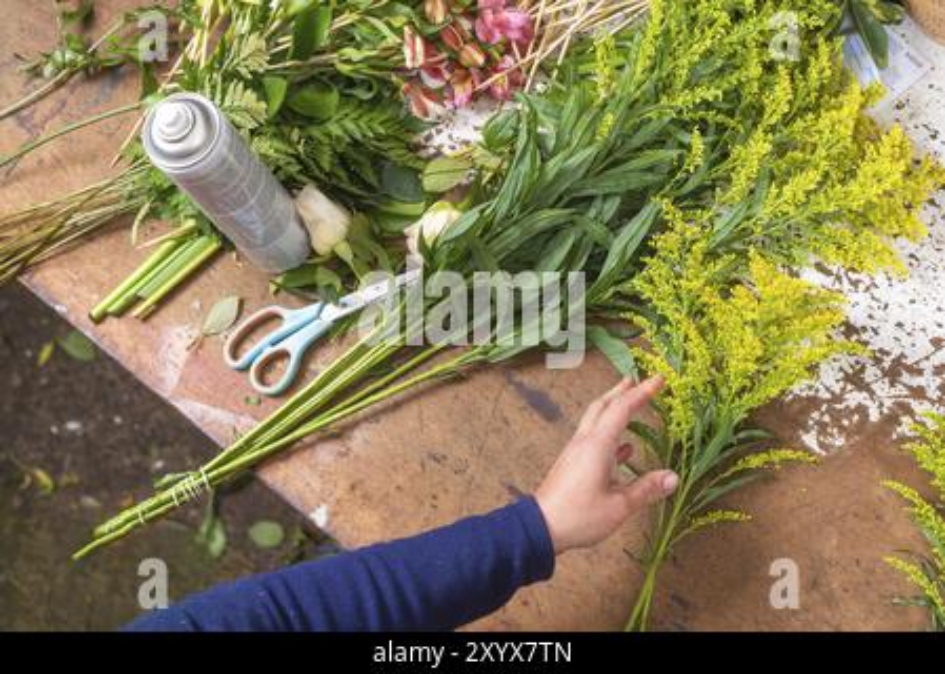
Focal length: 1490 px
> depth of the scissors
Say it as you would aloud.
one hundred twenty-two centimetres
> How wide does the spray can cap measure? Say it as you would aloud.
six centimetres
> Can I get the width of the metal spray can? Say it as you would aloud.
five centimetres
> Check the length of the bundle of stems seen at column 158, row 274. Say it as you would aloud.
twelve centimetres
